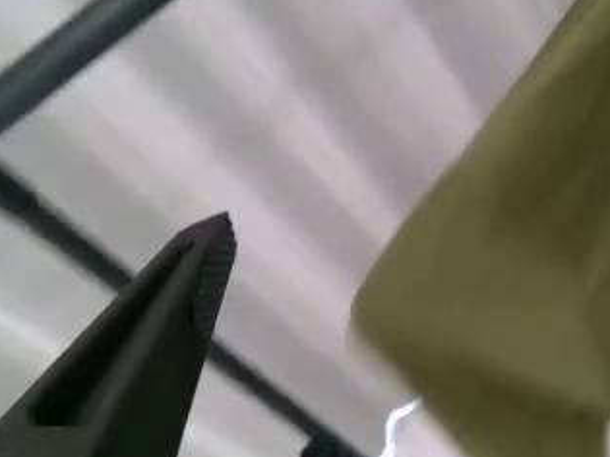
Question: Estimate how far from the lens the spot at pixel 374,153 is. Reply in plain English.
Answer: The estimated depth of the spot at pixel 374,153 from the camera is 1.143 m.

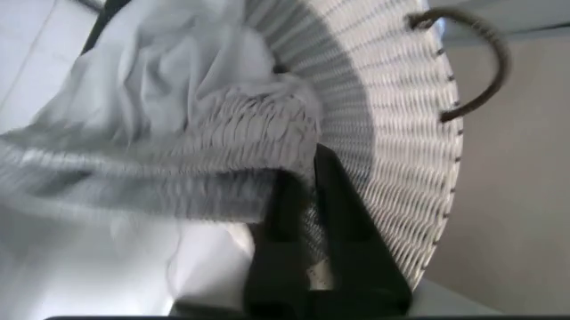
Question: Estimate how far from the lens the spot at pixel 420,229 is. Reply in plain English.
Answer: The estimated depth of the spot at pixel 420,229 from the camera is 0.431 m.

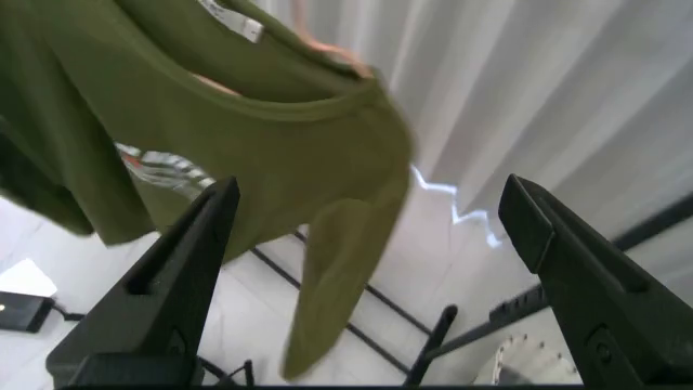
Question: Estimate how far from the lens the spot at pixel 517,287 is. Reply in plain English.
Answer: The estimated depth of the spot at pixel 517,287 from the camera is 1.261 m.

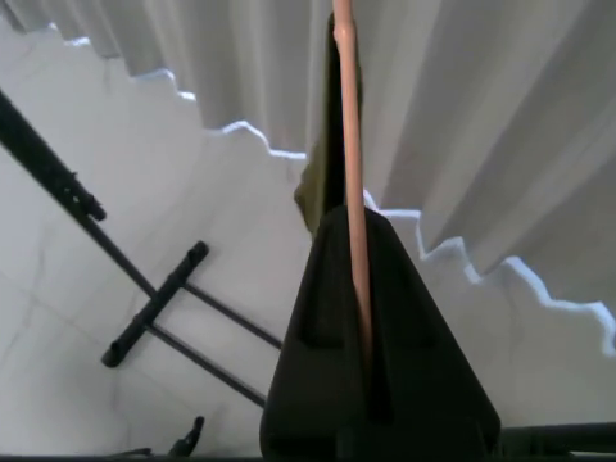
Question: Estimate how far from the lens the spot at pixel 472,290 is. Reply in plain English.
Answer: The estimated depth of the spot at pixel 472,290 from the camera is 1.206 m.

